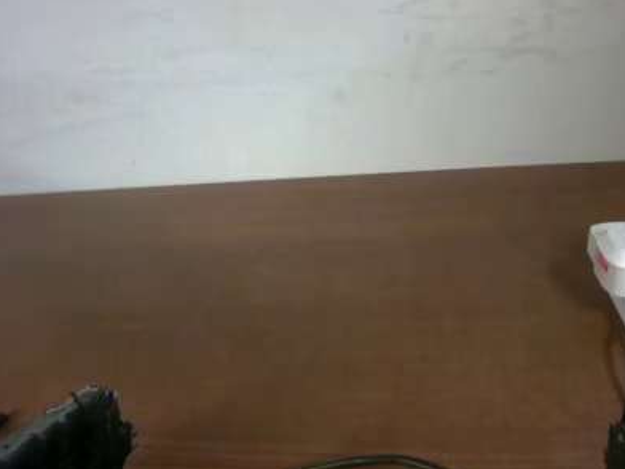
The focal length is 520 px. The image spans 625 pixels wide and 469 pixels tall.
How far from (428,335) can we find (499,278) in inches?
3.64

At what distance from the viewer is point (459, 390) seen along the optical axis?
317 mm

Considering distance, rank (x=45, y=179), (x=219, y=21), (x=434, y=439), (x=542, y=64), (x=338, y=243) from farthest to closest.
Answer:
(x=45, y=179) → (x=219, y=21) → (x=542, y=64) → (x=338, y=243) → (x=434, y=439)

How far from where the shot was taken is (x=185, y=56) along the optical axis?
60.1 centimetres

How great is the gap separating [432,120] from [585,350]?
0.34 metres

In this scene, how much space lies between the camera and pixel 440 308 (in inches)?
15.35

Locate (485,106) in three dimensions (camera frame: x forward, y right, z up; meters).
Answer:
(0.569, 0.198, 0.146)

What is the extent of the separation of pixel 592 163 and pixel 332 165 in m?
0.31

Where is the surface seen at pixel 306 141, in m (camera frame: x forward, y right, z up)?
(0.626, -0.005, 0.112)

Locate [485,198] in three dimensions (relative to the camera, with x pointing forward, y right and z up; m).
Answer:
(0.537, 0.186, 0.038)

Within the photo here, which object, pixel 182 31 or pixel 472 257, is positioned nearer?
pixel 472 257

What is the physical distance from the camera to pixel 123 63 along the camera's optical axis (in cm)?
61.6

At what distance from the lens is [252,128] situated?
2.065 feet

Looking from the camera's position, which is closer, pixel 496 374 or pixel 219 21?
pixel 496 374

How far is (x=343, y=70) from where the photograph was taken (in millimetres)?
578

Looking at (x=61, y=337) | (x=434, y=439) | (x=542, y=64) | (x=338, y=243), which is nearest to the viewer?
(x=434, y=439)

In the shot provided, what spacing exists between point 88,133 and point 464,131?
0.46m

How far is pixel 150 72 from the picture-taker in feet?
2.02

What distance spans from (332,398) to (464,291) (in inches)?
5.65

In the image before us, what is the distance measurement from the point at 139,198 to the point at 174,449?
15.97 inches

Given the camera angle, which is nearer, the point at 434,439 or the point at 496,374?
the point at 434,439

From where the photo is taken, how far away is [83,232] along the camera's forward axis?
1.966 feet

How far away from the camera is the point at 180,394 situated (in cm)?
35.4
